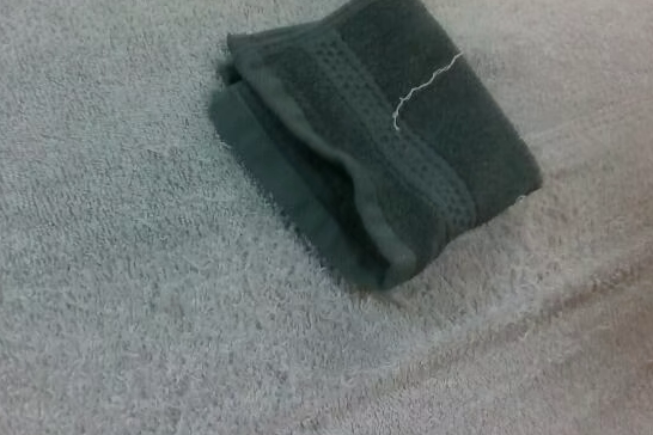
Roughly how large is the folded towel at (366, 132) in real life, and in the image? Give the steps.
True span ≈ 12.9 cm
Edge pixels: (291, 26), (446, 244)
Span in pixels = √((446 − 291)² + (244 − 26)²) = 267 px
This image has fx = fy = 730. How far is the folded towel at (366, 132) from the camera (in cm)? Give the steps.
Depth = focal length × true span ÷ span in pixels = 730 × 12.9 ÷ 267 = 35.3 cm
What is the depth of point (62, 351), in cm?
26.3
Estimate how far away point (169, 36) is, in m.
0.334
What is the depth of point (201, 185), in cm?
31.2
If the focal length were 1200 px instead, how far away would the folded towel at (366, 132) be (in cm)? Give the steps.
Depth = focal length × true span ÷ span in pixels = 1200 × 12.9 ÷ 267 = 58.0 cm
